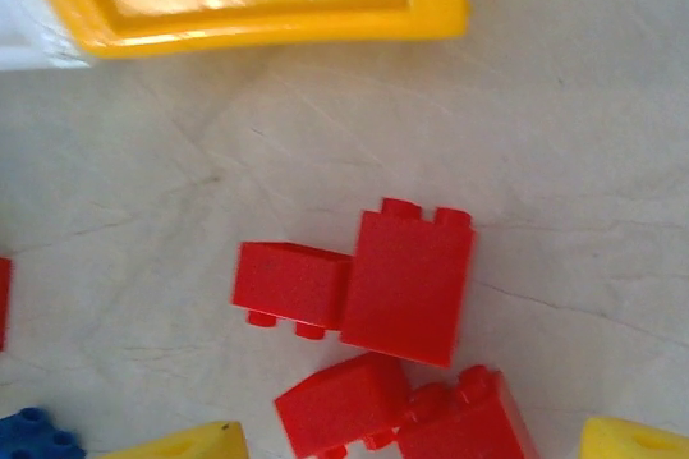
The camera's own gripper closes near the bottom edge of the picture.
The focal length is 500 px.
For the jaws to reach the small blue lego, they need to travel 0.137 m to the left, 0.071 m down and 0.064 m forward.
